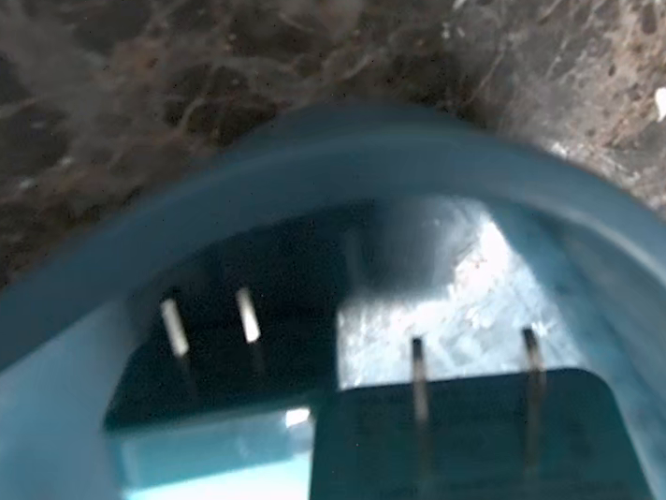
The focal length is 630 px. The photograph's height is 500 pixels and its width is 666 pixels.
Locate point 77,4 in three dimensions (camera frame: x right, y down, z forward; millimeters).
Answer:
(-42, -39, 117)

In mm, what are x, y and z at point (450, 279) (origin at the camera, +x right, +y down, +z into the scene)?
(26, 6, 136)

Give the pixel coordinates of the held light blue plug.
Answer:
(457, 499)

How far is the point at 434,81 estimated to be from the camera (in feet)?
0.399

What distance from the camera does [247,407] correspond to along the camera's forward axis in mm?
111

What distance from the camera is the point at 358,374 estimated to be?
0.477 feet

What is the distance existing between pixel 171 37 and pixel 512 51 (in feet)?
0.206

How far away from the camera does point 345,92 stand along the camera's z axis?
123 mm

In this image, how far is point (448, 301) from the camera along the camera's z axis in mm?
138

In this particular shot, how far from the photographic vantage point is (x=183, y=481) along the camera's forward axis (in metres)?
0.116

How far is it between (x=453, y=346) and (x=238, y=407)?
53 mm

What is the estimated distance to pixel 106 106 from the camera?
0.124 meters

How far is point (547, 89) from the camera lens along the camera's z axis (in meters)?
0.122
